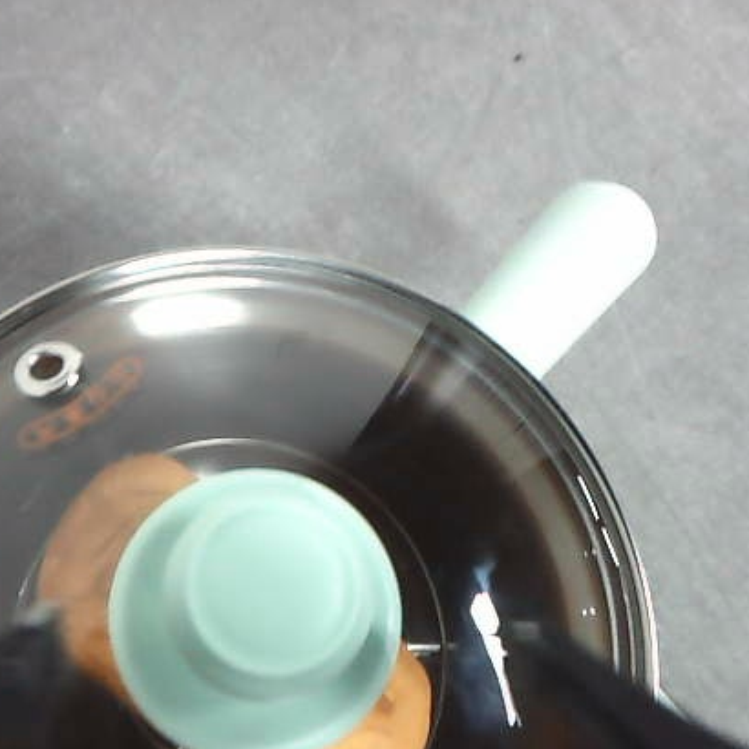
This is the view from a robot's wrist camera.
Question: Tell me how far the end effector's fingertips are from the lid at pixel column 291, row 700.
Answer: roughly 1.3 cm

